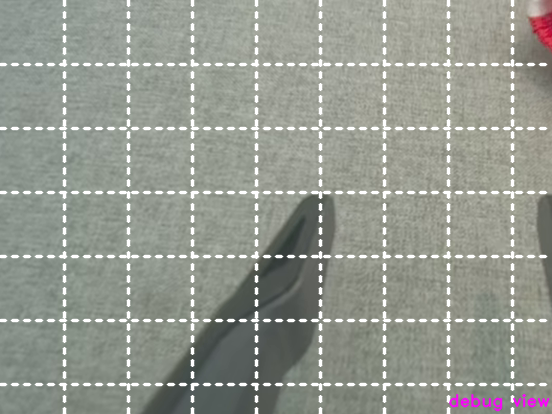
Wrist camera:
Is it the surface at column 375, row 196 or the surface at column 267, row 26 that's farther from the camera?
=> the surface at column 267, row 26
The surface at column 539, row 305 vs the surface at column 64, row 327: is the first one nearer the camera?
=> yes
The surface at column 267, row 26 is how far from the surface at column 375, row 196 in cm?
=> approximately 7.9 centimetres
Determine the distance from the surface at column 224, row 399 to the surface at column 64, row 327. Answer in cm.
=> approximately 8.2 centimetres
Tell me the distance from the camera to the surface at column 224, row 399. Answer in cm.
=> approximately 7.1 centimetres
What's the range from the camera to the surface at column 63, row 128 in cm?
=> approximately 17.3 centimetres
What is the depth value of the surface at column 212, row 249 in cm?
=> approximately 14.4 centimetres
